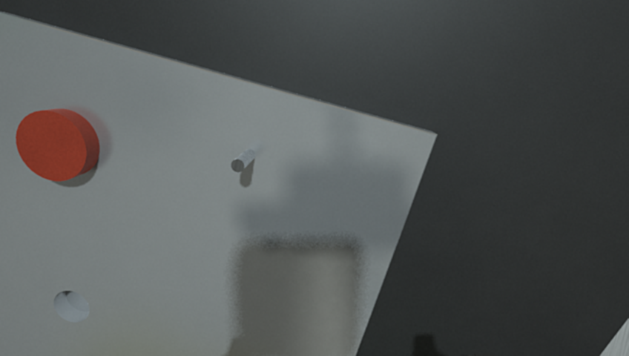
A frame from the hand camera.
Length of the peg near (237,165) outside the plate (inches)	0.7
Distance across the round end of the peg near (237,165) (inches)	0.2
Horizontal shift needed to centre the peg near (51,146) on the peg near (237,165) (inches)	2.9
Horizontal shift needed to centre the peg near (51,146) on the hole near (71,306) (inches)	3.0
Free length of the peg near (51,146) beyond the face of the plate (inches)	0.3
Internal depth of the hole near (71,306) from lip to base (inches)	0.3
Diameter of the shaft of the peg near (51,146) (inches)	1.1
